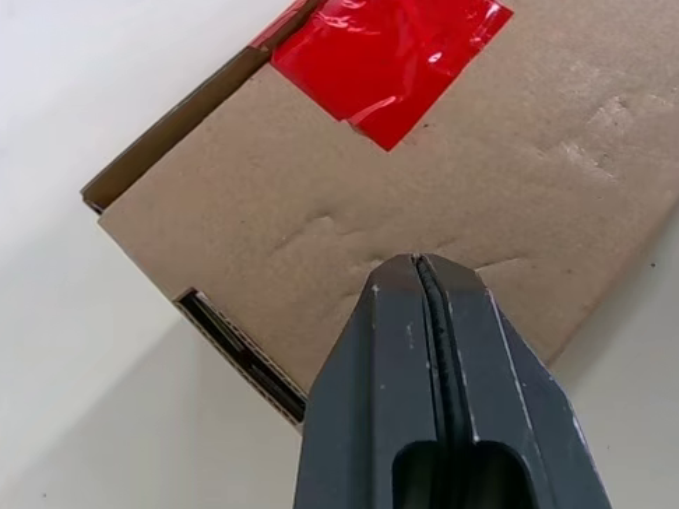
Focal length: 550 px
the spot at (431, 101) observed depth:
11 centimetres
the spot at (120, 385) behind the spot at (604, 105) (depth):
6 centimetres
depth to the spot at (567, 147):
11 centimetres
